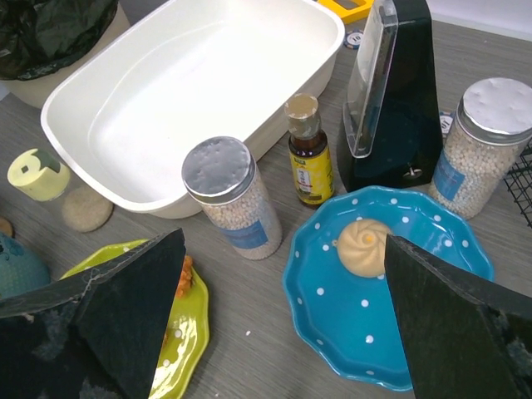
Which arrow key, left or right, moves a cursor on this image from the bottle at [310, 160] toward the yellow lid at [39, 174]?
(A) right (B) left
(B)
If air were blown at the yellow lid at [39, 174] from the outside inward toward the photo's middle, which way would the yellow lid at [39, 174] be pushed, left or right?
(A) right (B) left
(A)
